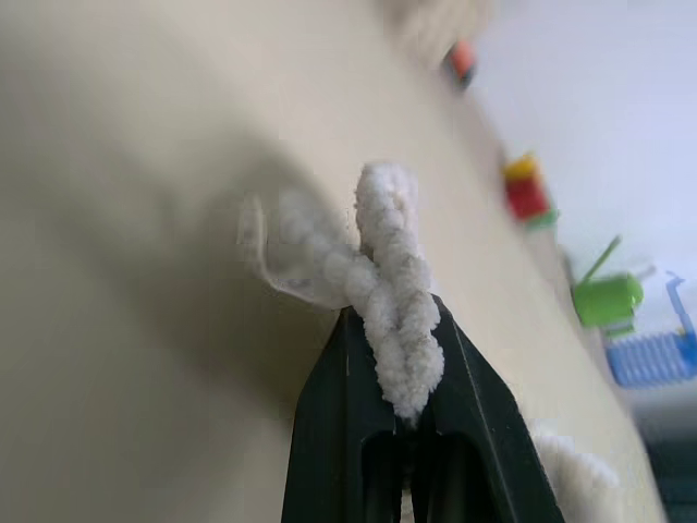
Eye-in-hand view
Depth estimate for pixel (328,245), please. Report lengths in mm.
approximately 91 mm
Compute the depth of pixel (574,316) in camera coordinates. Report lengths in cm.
approximately 71.1 cm
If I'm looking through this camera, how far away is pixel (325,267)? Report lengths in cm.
approximately 8.8 cm
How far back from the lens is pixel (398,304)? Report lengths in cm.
approximately 7.1 cm
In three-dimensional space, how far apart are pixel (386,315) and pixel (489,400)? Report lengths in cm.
approximately 2.0 cm
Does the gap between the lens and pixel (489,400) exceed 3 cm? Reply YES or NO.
YES
